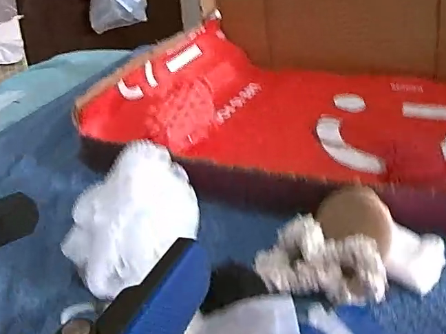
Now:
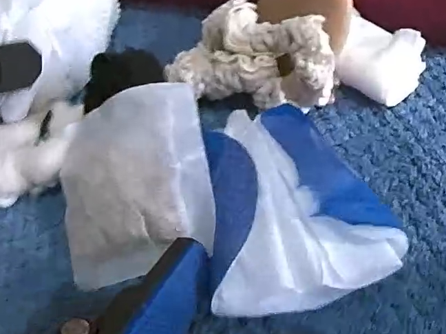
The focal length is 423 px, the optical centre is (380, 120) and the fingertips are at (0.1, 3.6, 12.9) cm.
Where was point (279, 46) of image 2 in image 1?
[346, 262]
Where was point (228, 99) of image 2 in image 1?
[307, 296]
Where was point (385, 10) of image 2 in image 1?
[414, 220]
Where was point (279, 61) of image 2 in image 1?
[344, 269]
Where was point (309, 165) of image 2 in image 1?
out of view
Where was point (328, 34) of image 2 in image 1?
[380, 253]
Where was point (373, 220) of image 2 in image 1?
out of view
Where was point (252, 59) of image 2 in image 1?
[326, 269]
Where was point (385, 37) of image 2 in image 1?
[416, 242]
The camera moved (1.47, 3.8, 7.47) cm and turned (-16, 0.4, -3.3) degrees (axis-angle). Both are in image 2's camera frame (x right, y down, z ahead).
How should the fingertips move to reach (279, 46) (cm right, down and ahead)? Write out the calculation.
Match in image 1: (346, 262)
Lens distortion: too large to triangulate
Depth by eye ≈ 15.0 cm
Right of the camera = (x − centre x) × depth / focal length = (279 − 380) × 15.0 / 423 = -3.6 cm
Down from the camera = (y − centre y) × depth / focal length = (46 − 120) × 15.0 / 423 = -2.6 cm
From the fingertips = (right, down, depth) − fingertips = (-3.6, -2.6, 15.0) − (0.1, 3.6, 12.9) = (-3.7, -6.2, 2.1) cm
Between the fingers? no
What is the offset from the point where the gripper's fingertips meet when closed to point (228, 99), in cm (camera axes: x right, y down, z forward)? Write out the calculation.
Match in image 1: (307, 296)
Lens distortion: large, but it mostly cancels out here
Without the rotation = (307, 296) rotated by (16, -0.4, 3.3) degrees = (303, 165)
Parallax in x = 303 − 228 = 75 px
Pixels from centre = 303 − 380 = -77 px
Depth = (focal length × move right − pixels from centre × move ahead) / parallax = (423 × 1.47 − (-77) × 7.47) / 75 = (621.81 − (-575.19)) / 75 = 1197 / 75 = 16.0 cm
Right of the camera ≈ -6.1 cm
Down from the camera ≈ -0.8 cm
From the fingertips = (right, down, depth) − fingertips = (-6.1, -0.8, 16.0) − (0.1, 3.6, 12.9) = (-6.2, -4.4, 3.1) cm
Between the fingers? no
